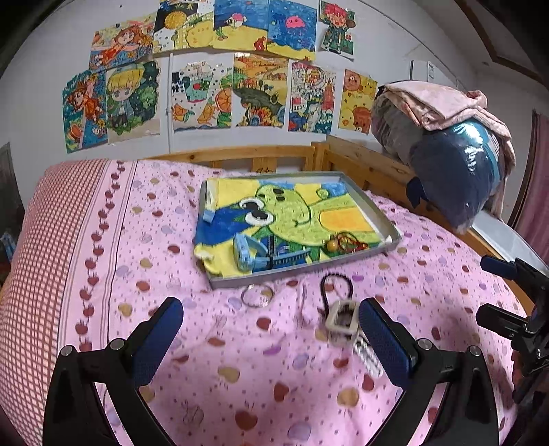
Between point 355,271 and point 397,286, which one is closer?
point 397,286

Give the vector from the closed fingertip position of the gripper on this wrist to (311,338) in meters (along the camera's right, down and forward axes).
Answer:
(0.043, 0.072, 0.077)

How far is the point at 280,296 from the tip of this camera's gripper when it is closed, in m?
0.157

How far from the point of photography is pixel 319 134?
3.323 ft

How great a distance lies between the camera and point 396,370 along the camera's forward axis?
0.061 meters

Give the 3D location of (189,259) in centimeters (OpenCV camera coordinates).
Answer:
(-12.5, 3.1, 30.5)

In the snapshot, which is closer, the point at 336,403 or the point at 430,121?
the point at 336,403

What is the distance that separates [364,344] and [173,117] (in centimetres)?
97.3

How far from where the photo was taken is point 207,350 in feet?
0.616

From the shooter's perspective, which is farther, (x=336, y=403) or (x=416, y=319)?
(x=416, y=319)

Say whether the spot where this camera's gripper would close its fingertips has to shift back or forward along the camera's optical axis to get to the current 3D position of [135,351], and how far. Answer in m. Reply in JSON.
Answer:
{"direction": "back", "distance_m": 0.073}

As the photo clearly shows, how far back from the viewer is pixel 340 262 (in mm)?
322

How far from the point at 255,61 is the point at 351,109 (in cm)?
59.7

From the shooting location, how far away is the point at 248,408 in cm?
13.2

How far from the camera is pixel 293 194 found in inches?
18.33

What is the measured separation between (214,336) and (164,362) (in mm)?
67

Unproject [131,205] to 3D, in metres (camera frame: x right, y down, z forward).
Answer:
(-0.255, -0.062, 0.323)

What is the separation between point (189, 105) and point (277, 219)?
71.2 centimetres

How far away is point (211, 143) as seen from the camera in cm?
85.5

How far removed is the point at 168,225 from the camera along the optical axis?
33.1cm

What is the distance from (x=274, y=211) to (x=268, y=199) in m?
0.041

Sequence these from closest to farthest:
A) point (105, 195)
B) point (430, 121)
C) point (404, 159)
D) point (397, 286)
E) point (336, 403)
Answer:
point (336, 403) < point (397, 286) < point (105, 195) < point (430, 121) < point (404, 159)

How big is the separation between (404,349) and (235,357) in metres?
0.170

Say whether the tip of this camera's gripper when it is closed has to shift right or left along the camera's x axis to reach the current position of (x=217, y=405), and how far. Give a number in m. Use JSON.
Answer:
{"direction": "left", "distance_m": 0.046}

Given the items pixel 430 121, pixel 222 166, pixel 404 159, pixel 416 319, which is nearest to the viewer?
pixel 416 319

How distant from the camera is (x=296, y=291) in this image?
284mm

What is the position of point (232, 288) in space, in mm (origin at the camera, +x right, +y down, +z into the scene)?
(-55, 71, 293)
